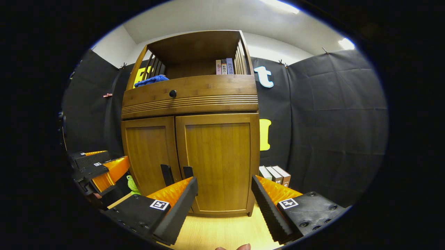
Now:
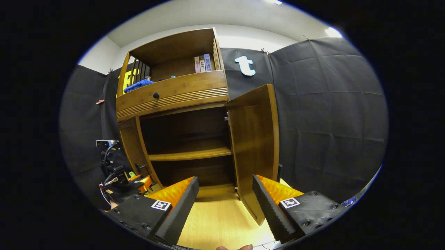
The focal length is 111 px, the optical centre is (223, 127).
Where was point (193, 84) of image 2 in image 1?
[219, 87]
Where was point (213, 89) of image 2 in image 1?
[242, 94]
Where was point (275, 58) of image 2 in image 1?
[293, 71]
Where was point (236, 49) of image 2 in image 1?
[255, 59]
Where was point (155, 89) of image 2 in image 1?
[172, 86]
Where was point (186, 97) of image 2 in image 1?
[209, 100]
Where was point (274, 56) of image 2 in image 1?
[292, 69]
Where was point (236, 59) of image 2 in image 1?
[255, 69]
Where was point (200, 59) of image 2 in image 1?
[222, 63]
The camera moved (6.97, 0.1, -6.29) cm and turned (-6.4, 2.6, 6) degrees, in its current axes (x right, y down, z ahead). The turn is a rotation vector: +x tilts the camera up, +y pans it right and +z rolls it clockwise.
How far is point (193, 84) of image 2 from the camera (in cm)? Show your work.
Same point in image 1: (219, 87)
Lens distortion: too large to triangulate
Depth ~ 38.9 cm
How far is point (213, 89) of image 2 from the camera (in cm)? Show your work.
Same point in image 1: (242, 94)
Lens distortion: too large to triangulate
Depth ~ 39.9 cm
